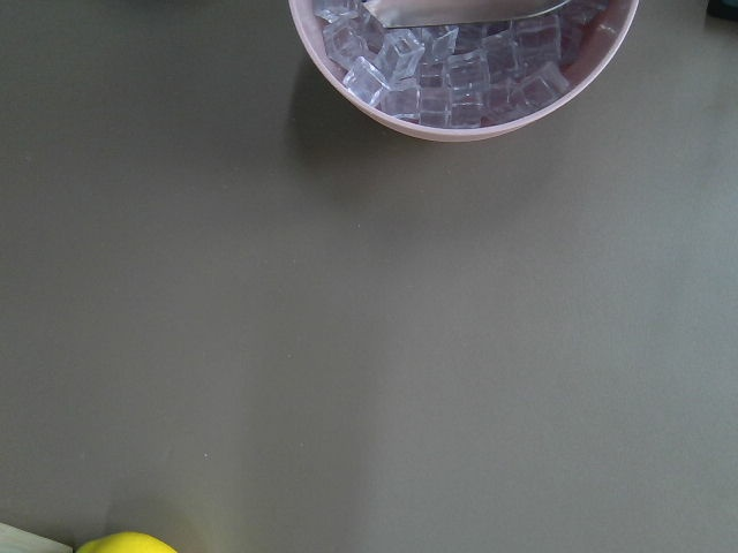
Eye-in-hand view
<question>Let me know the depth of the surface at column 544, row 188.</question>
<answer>38.7 cm.</answer>
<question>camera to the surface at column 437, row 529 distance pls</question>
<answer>37.8 cm.</answer>
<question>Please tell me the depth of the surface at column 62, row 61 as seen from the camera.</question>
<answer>42.2 cm.</answer>
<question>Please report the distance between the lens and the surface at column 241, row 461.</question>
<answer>39.2 cm.</answer>
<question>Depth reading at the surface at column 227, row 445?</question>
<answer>39.3 cm.</answer>
